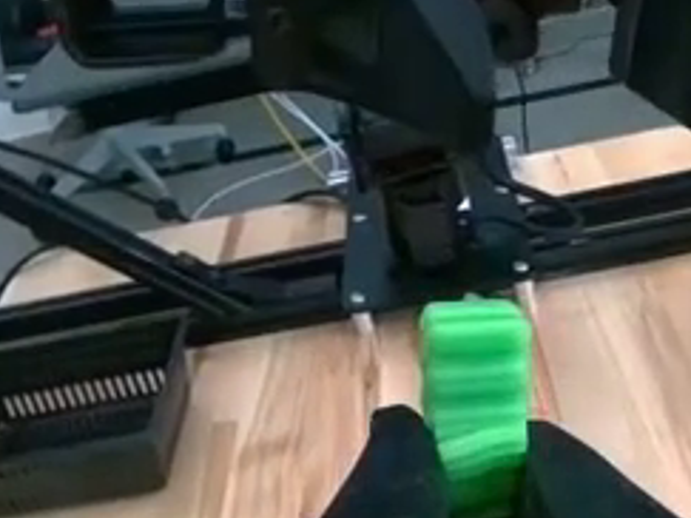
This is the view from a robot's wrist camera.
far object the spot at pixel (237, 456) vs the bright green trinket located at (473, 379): spot at pixel (237, 456)
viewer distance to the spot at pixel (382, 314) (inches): 24.1
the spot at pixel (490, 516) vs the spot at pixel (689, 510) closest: spot at pixel (490, 516)
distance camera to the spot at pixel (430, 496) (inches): 3.1
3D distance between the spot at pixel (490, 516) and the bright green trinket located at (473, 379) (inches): 0.6
